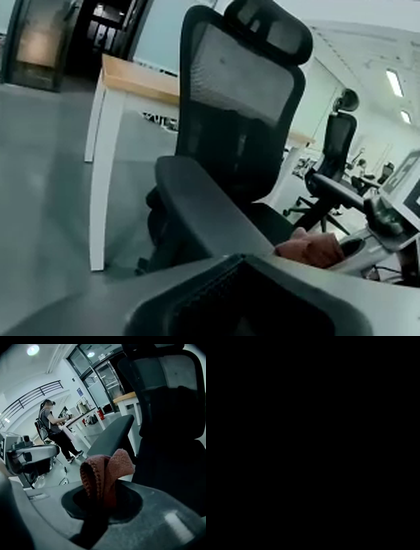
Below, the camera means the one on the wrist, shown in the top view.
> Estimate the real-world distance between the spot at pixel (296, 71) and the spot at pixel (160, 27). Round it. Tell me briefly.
Straight line: 2.7 meters.
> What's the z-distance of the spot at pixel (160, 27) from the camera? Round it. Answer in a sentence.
Its depth is about 2.5 meters.
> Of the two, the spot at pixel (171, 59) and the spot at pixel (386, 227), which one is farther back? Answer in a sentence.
The spot at pixel (171, 59) is the more distant one.
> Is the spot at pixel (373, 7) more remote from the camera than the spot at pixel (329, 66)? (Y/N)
N
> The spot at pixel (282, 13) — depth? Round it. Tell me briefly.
0.5 meters or so.
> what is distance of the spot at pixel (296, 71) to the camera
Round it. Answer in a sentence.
The camera is 0.6 meters from the spot at pixel (296, 71).
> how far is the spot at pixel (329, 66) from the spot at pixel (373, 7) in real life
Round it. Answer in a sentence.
It's about 2.1 meters.
